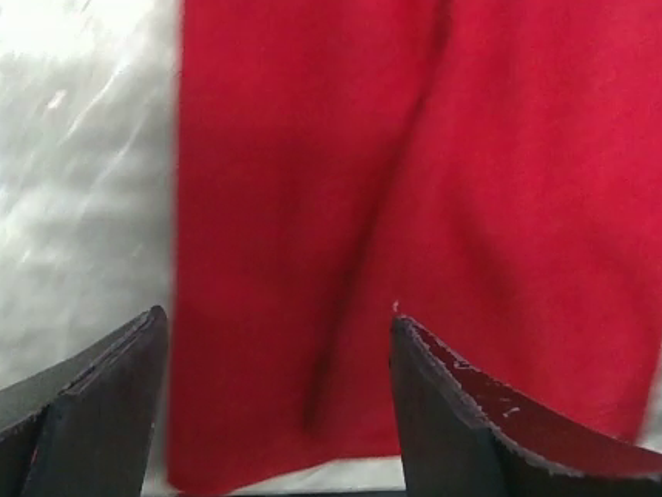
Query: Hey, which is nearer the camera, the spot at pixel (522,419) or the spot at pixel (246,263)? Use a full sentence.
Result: The nearer to the camera, of the spot at pixel (522,419) and the spot at pixel (246,263), is the spot at pixel (522,419).
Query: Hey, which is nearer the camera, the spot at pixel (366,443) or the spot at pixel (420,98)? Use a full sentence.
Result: The nearer to the camera, of the spot at pixel (366,443) and the spot at pixel (420,98), is the spot at pixel (420,98).
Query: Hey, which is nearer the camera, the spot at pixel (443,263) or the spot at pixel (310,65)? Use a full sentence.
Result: The nearer to the camera, of the spot at pixel (443,263) and the spot at pixel (310,65), is the spot at pixel (310,65).
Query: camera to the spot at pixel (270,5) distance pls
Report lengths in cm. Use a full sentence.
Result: The spot at pixel (270,5) lies at roughly 16.0 cm from the camera.
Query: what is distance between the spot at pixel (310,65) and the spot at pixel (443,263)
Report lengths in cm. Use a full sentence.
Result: The Euclidean distance from the spot at pixel (310,65) to the spot at pixel (443,263) measures 7.7 cm.
